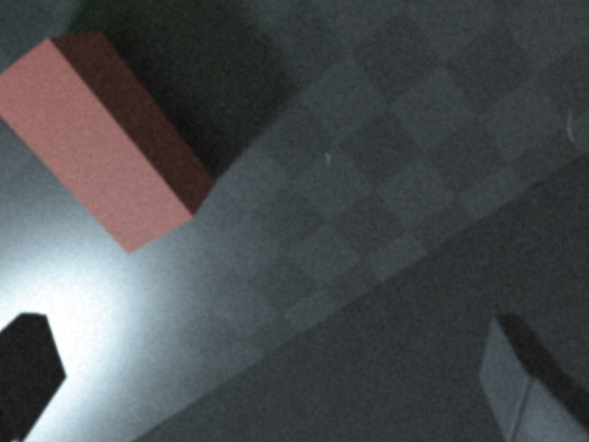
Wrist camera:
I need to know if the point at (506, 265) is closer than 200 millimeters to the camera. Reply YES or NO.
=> NO
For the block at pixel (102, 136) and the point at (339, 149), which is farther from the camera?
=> the point at (339, 149)
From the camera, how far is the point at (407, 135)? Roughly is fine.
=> 170 millimeters
